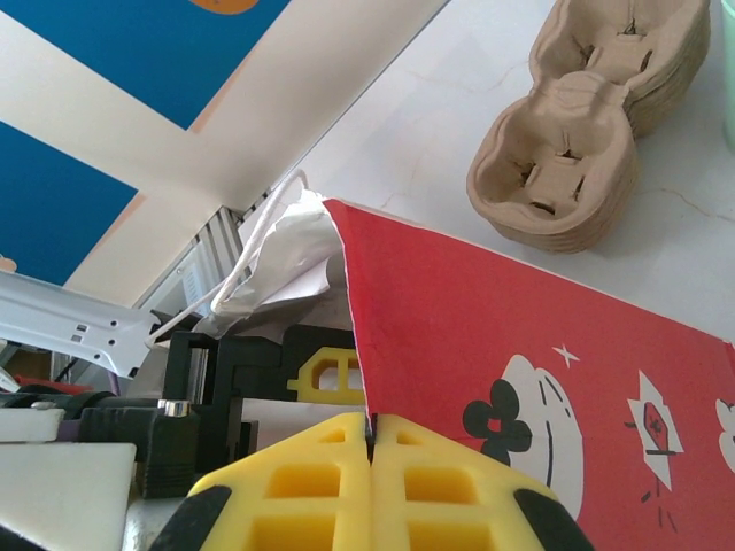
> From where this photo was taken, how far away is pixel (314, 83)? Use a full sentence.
From the viewpoint of this photo, pixel (314, 83) is 69.2cm away.
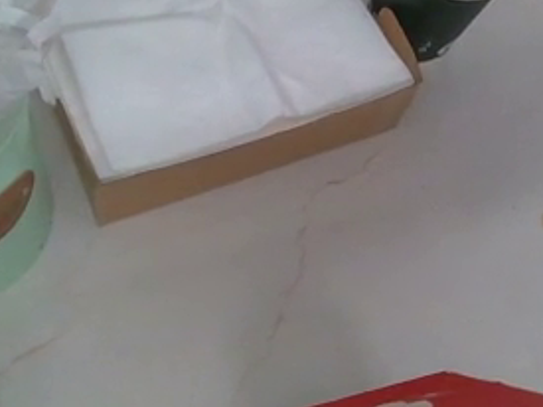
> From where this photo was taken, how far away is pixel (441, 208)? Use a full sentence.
From the viewpoint of this photo, pixel (441, 208) is 50.1cm away.
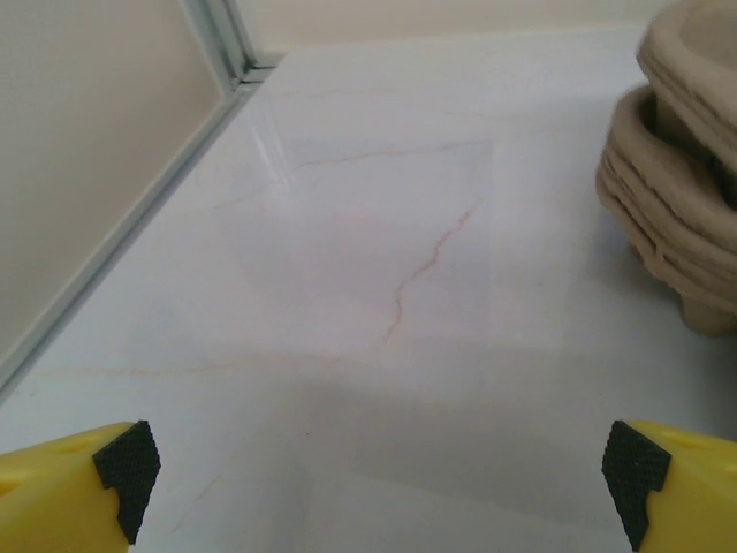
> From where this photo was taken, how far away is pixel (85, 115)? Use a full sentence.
From the viewpoint of this photo, pixel (85, 115) is 34.1cm away.
